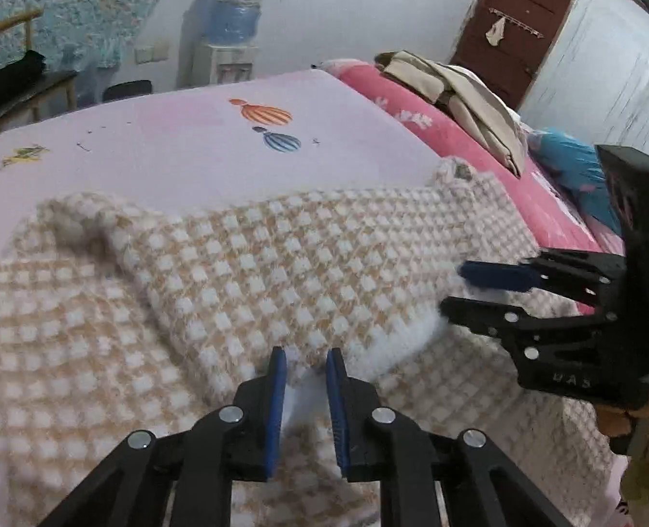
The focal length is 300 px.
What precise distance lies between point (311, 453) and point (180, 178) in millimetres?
215

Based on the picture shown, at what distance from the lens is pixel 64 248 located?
0.379 feet

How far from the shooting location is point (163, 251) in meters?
0.123

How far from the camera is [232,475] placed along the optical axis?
5.7cm

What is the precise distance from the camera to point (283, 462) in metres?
0.098

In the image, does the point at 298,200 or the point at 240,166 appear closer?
the point at 298,200

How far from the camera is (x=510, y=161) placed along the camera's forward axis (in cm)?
39.5

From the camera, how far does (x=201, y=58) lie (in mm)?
1112

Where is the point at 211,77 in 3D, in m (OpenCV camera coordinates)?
(-0.512, -0.908, 1.147)

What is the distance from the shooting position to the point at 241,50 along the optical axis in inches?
43.99

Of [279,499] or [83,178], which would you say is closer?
[279,499]

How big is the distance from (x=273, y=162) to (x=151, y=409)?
22.3 centimetres

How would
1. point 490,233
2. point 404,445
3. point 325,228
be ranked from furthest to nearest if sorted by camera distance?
point 490,233, point 325,228, point 404,445

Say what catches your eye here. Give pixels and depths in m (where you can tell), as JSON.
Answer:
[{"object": "wooden chair", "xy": [35, 92]}, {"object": "brown door", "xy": [513, 36]}, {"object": "water dispenser", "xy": [228, 36]}, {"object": "large beige-and-white checked fleece garment", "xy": [252, 274], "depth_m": 0.132}, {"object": "red flowered quilt", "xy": [469, 156]}, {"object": "pink bed sheet", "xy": [156, 156], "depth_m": 0.223}]

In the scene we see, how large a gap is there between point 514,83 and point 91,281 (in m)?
2.931

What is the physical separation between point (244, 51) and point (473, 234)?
4.758 feet

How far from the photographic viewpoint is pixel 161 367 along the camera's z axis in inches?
4.12

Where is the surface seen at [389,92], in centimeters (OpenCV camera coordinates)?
(11.1, -28.3, 42.6)
